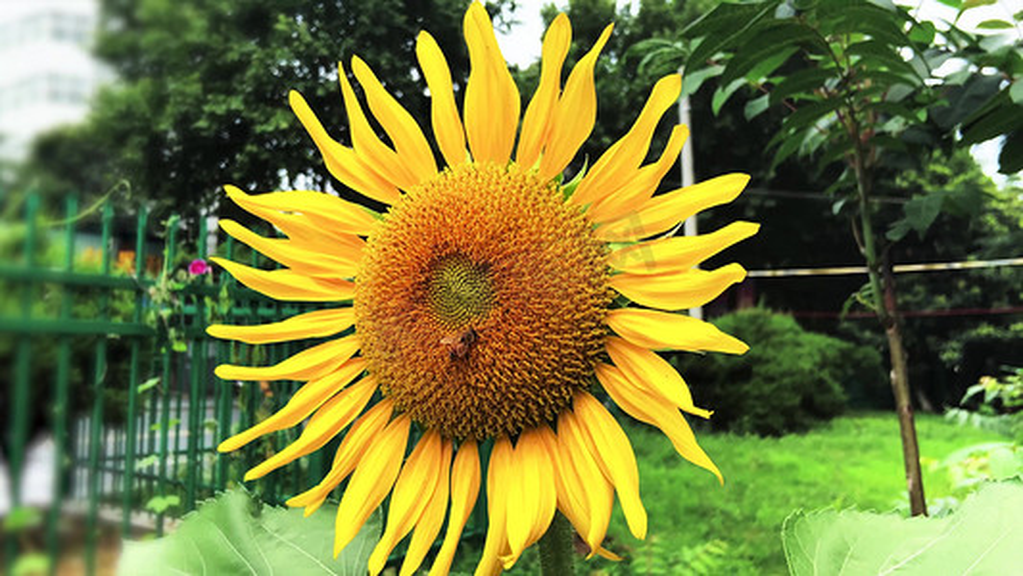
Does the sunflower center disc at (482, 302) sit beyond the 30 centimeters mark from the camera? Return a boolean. True
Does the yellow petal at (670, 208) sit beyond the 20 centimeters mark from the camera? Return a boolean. True
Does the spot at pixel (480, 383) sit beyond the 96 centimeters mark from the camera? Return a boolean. False
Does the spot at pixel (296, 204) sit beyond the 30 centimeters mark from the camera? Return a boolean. True
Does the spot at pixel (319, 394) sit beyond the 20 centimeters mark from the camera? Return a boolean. True
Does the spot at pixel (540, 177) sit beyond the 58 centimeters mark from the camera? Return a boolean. False
